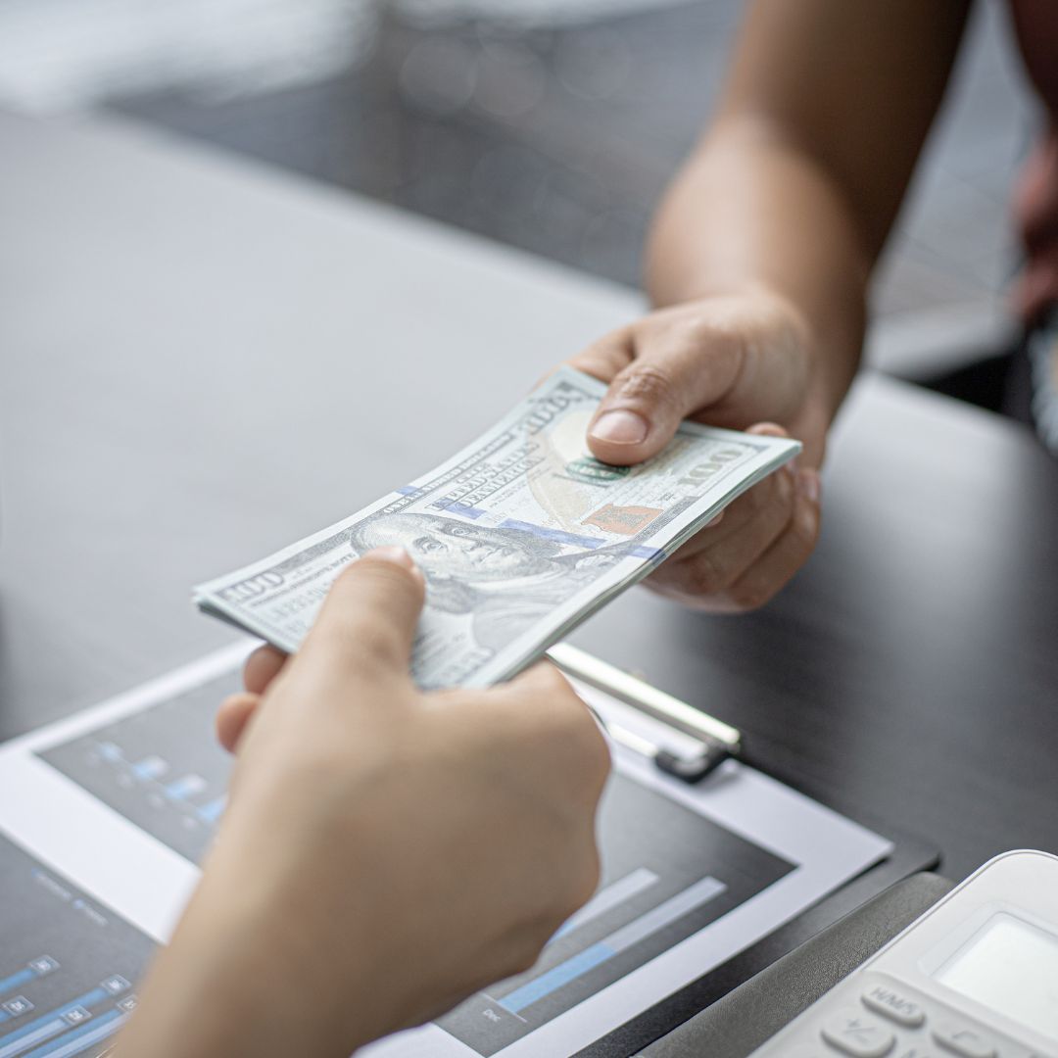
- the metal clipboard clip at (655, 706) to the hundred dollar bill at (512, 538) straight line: 7.9 centimetres
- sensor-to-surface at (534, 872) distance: 39.0 centimetres
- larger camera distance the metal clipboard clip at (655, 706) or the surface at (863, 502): the surface at (863, 502)
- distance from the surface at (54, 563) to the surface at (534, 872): 26.6 centimetres
